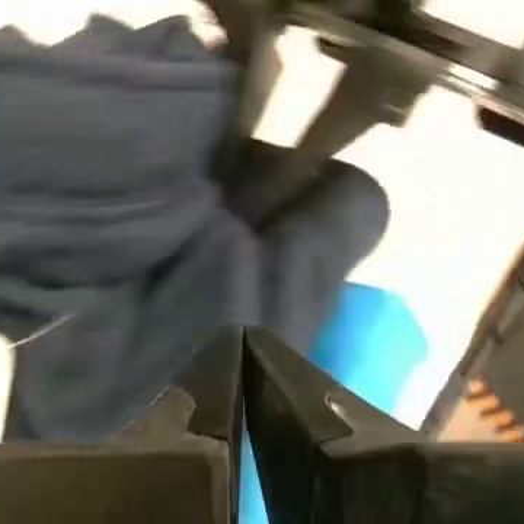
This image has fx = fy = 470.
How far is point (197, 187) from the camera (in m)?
0.19
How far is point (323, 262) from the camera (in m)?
0.18
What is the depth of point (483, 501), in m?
0.04
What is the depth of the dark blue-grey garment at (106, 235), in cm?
18.3
